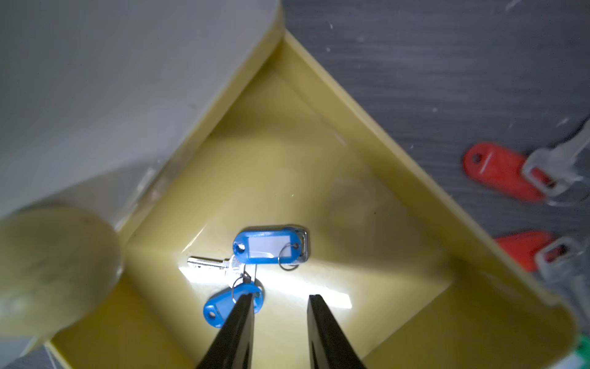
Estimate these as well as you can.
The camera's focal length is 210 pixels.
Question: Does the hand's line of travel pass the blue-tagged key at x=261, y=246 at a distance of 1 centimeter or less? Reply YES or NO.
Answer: NO

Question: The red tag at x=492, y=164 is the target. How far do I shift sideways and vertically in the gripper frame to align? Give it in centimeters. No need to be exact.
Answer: The gripper should go 12 centimeters right and 4 centimeters up.

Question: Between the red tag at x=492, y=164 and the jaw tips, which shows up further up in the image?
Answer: The red tag at x=492, y=164 is further up in the image.

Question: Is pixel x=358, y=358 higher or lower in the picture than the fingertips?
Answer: Pixel x=358, y=358 is lower in the picture.

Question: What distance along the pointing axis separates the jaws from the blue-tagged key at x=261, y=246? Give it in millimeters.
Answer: 50 millimeters or so.

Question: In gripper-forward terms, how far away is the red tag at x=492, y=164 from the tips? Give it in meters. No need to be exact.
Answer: Around 0.05 meters to go.

